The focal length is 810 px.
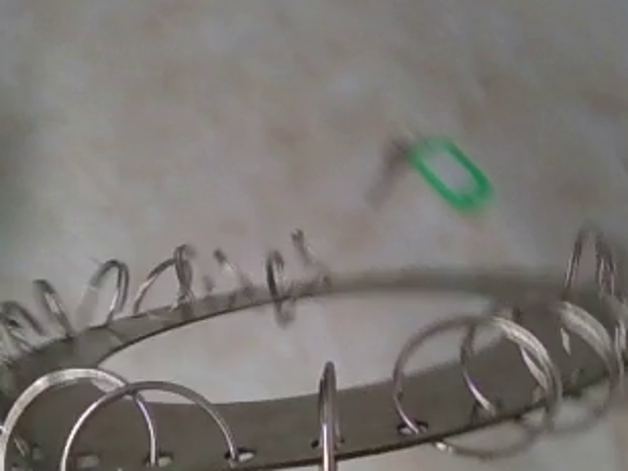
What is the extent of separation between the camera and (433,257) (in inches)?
14.69

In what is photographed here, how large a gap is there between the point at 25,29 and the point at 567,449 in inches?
18.21

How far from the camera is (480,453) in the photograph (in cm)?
31.1

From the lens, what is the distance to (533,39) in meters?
0.443

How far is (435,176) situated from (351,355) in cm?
10.5

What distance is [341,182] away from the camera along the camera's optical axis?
41.4 cm

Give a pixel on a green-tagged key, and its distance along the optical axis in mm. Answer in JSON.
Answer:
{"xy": [445, 174], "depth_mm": 399}

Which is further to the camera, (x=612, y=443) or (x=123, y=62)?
(x=123, y=62)

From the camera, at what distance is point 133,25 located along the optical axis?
1.782 feet

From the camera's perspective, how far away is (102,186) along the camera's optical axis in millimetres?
455

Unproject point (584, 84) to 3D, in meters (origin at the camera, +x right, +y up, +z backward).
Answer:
(0.140, 0.078, -0.414)

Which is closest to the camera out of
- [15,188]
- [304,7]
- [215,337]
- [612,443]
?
[612,443]

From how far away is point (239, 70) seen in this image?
0.488 metres

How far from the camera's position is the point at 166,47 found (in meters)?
0.519

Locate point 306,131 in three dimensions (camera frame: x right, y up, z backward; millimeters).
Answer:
(-4, 57, -442)

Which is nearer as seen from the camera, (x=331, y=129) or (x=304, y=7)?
(x=331, y=129)

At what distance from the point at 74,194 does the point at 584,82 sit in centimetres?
28.5

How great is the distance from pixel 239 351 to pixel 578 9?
0.269 m
